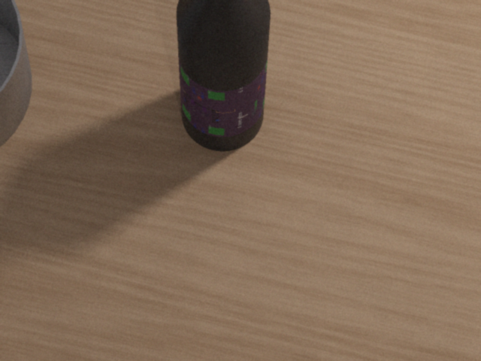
The spot at pixel <4, 137> lies at roughly one hundred sixty-three centimetres from the camera.
Measured point to point, the spot at pixel <171, 24> and the spot at pixel <134, 253> are twenty-seven centimetres apart.
The distance from the spot at pixel <234, 116> to the spot at pixel <14, 4> is twenty-five centimetres.
The camera sees the spot at pixel <14, 4> at a depth of one hundred fifty-seven centimetres.
The spot at pixel <223, 110> has a depth from the camera of one hundred fifty-four centimetres.
The distance between the lens and the spot at pixel <134, 253> is one hundred sixty centimetres.
A string stretched from the spot at pixel <223, 110> to the spot at pixel <4, 137> would measure twenty-five centimetres.
